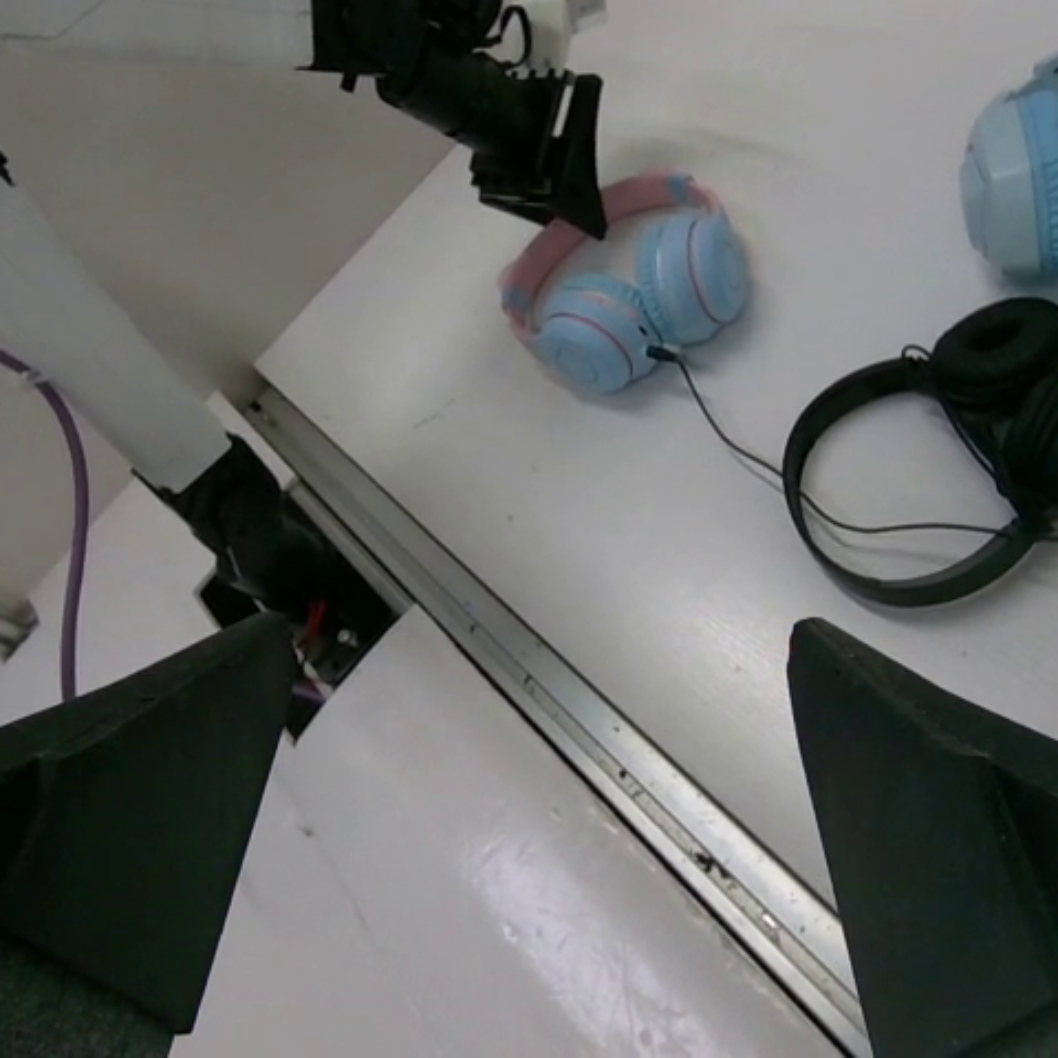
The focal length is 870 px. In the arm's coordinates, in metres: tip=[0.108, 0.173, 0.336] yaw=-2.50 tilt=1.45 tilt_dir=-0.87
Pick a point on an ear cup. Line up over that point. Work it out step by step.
Ear cup: at (598, 331)
Where the gripper would land: (888, 899)
Offset right in the image ≈ -0.105 m
Offset up in the image ≈ 0.336 m
Image right, in the arm's axes = (cos(yaw), sin(yaw)) = (cos(-2.50), sin(-2.50)) = (-0.801, -0.598)
Image up, in the arm's axes = (-sin(yaw), cos(yaw)) = (0.598, -0.801)
Move = offset right * image right + offset up * image up = -0.105 * (-0.801, -0.598) + 0.336 * (0.598, -0.801) = (0.285, -0.206) m
New position = tip + move = (0.108, 0.173) + (0.285, -0.206) = (0.393, -0.033) m
Distance to move = sqrt(0.285^2 + (-0.206)^2) = 0.352 m
Lined up before the move (within 0.02 m)? 0.352 >= 0.02, so no
